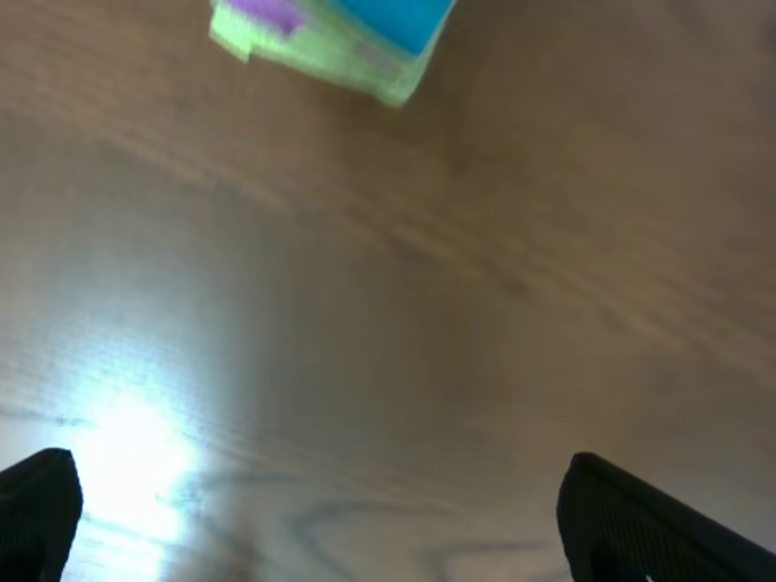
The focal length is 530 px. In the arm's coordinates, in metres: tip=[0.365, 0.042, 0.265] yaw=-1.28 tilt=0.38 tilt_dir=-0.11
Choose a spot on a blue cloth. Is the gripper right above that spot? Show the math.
Blue cloth: pixel (413, 29)
Spot straight below the gripper: (250, 297)
Gap right in the picture ≈ 0.079 m
Gap up in the picture ≈ 0.148 m
Picture right, in the arm's axes = (cos(yaw), sin(yaw)) = (cos(-1.28), sin(-1.28)) = (0.287, -0.958)
Picture up, in the arm's axes = (-sin(yaw), cos(yaw)) = (0.958, 0.287)
Move = gap right × picture right + gap up × picture up = 0.079 × (0.287, -0.958) + 0.148 × (0.958, 0.287) = (0.164, -0.033) m
Target = tip + move = (0.365, 0.042) + (0.164, -0.033) = (0.529, 0.009) m
Length of the move = √(0.164² + (-0.033)²) = 0.167 m
Lined up (within 0.02 m)? 0.167 ≥ 0.02, so no
